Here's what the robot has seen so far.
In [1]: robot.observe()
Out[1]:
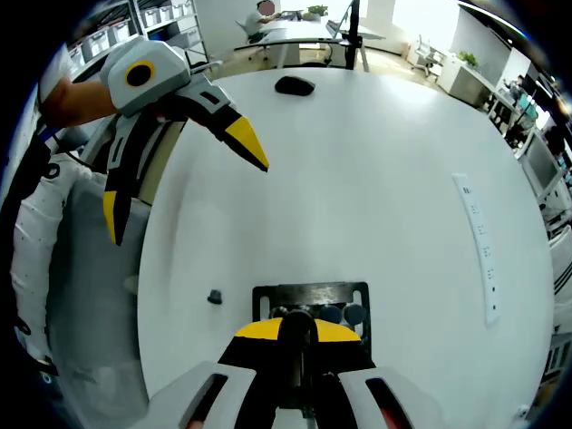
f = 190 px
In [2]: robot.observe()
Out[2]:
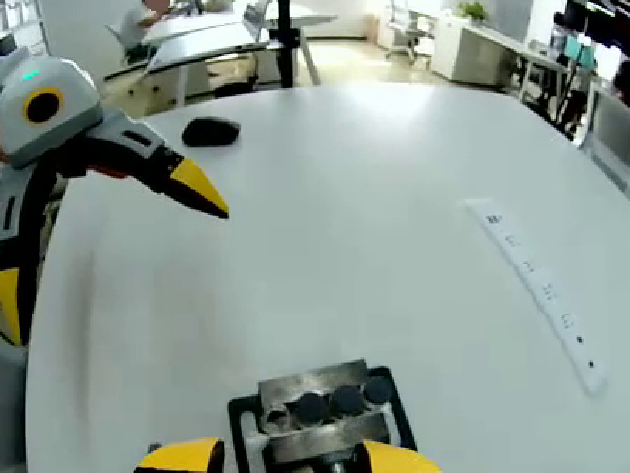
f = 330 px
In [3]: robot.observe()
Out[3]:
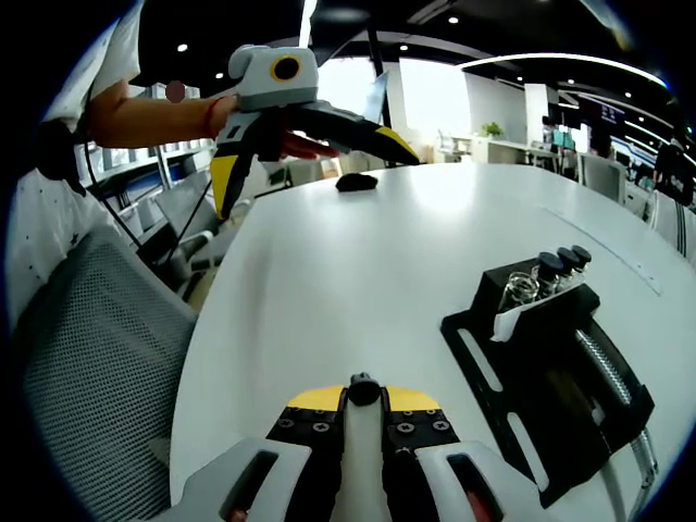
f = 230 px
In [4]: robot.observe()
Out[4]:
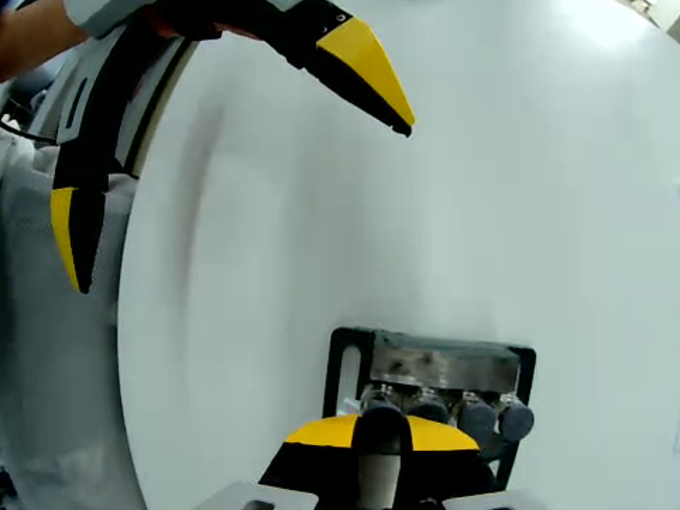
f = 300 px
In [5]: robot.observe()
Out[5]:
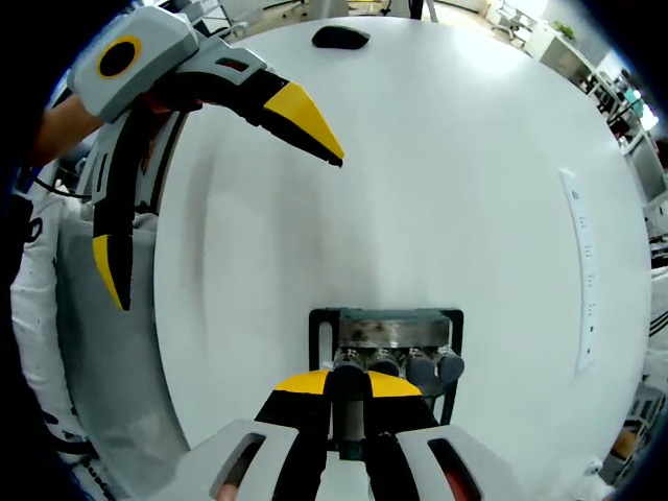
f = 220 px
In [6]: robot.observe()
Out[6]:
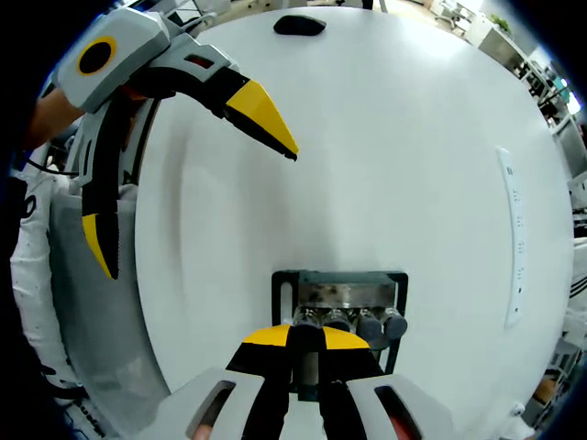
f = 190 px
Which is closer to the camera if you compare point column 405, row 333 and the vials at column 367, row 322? the vials at column 367, row 322
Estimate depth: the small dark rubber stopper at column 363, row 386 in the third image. ~11.9 cm
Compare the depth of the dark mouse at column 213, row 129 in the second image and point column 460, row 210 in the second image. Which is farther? the dark mouse at column 213, row 129 in the second image
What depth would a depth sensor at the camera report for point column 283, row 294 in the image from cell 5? ~19.5 cm
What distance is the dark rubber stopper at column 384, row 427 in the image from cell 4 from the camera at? ~11.0 cm
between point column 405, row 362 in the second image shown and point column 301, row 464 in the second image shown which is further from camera point column 405, row 362 in the second image shown
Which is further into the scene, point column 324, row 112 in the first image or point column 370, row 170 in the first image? point column 324, row 112 in the first image
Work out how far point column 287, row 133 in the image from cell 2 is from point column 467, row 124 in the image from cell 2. ~39.9 cm
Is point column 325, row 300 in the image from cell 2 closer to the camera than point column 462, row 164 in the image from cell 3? yes
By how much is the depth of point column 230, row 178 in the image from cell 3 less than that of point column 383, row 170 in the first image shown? 16.5 cm
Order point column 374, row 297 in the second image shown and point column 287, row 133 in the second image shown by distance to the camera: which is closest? point column 374, row 297 in the second image shown
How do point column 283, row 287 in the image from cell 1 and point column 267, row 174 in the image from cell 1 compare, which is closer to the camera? point column 283, row 287 in the image from cell 1
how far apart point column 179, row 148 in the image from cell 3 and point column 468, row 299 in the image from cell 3 ~257.2 cm
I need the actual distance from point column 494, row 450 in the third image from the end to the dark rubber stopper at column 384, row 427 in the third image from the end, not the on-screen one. ~6.2 cm
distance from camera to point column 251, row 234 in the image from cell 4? ~21.5 cm
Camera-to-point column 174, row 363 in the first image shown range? ~17.1 cm
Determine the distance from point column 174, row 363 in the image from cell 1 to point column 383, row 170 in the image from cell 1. ~43.3 cm
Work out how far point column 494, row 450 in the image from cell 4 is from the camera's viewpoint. ~11.1 cm
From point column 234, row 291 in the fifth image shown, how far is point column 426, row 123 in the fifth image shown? ~27.8 cm
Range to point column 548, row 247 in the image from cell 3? ~22.4 cm
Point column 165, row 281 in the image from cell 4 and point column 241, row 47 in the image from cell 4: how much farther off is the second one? ~4.5 cm
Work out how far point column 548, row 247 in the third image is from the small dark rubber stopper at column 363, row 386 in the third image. ~28.6 cm
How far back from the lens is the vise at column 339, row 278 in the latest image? ~15.6 cm
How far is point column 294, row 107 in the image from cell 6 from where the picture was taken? ~20.0 cm
